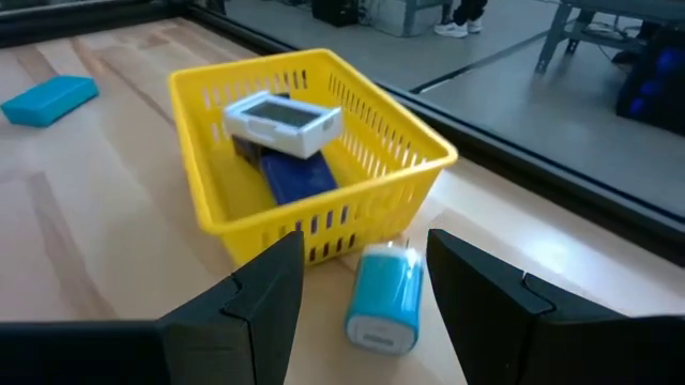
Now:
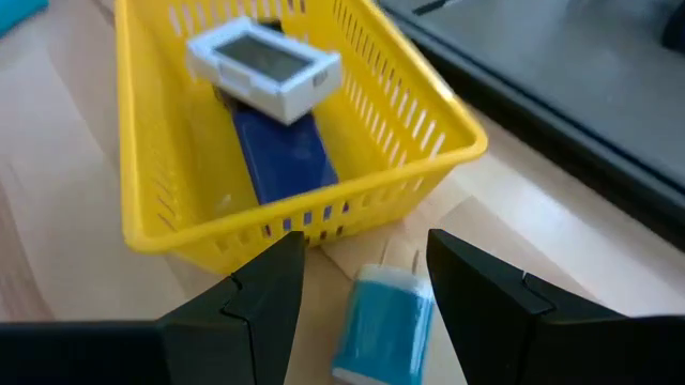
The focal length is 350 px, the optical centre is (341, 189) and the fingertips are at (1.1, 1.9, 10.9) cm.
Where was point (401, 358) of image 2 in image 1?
[399, 300]
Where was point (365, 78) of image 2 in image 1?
[359, 129]
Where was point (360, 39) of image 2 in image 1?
[353, 101]
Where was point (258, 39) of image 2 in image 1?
[276, 103]
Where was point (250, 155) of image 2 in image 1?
[276, 184]
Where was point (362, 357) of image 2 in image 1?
[368, 304]
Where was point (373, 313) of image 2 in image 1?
[374, 274]
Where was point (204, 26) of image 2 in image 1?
[231, 100]
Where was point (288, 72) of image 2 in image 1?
[304, 121]
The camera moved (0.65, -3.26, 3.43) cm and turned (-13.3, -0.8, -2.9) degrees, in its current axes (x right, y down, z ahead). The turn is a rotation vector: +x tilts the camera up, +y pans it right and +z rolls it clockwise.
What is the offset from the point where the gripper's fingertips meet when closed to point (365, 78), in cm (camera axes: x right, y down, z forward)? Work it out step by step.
Match in image 1: (359, 129)
Lens distortion: small
With the camera's turn undone = (359, 129) rotated by (13.3, 0.8, 2.9) degrees = (371, 41)
Disparity in y = 41 - 78 = -37 px
Pixels from centre = 41 - 189 = -148 px
Depth = (focal length * move down - pixels from centre * move ahead) / disparity = (350 * (-3.26) - (-148) * 3.43) / (-37) = (-1141 - (-507.64)) / (-37) = -633.36 / (-37) = 17.1 cm
Right of the camera = (x - centre x) * depth / focal length = (365 - 341) * 17.1 / 350 = 1.2 cm
Down from the camera = (y - centre y) * depth / focal length = (78 - 189) * 17.1 / 350 = -5.4 cm
Offset = (right, down, depth) - fingertips = (1.2, -5.4, 17.1) - (1.1, 1.9, 10.9) = (0.1, -7.3, 6.2) cm
Between the fingers? no
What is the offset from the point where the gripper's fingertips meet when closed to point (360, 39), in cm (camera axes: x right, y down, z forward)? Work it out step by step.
Match in image 1: (353, 101)
Lens distortion: small
With the camera's turn undone = (353, 101) rotated by (13.3, 0.8, 2.9) degrees = (366, 8)
Disparity in y = 8 - 39 = -31 px
Pixels from centre = 8 - 189 = -181 px
Depth = (focal length * move down - pixels from centre * move ahead) / disparity = (350 * (-3.26) - (-181) * 3.43) / (-31) = (-1141 - (-620.83)) / (-31) = -520.17 / (-31) = 16.8 cm
Right of the camera = (x - centre x) * depth / focal length = (360 - 341) * 16.8 / 350 = 0.9 cm
Down from the camera = (y - centre y) * depth / focal length = (39 - 189) * 16.8 / 350 = -7.2 cm
Offset = (right, down, depth) - fingertips = (0.9, -7.2, 16.8) - (1.1, 1.9, 10.9) = (-0.2, -9.1, 5.9) cm
Between the fingers? no
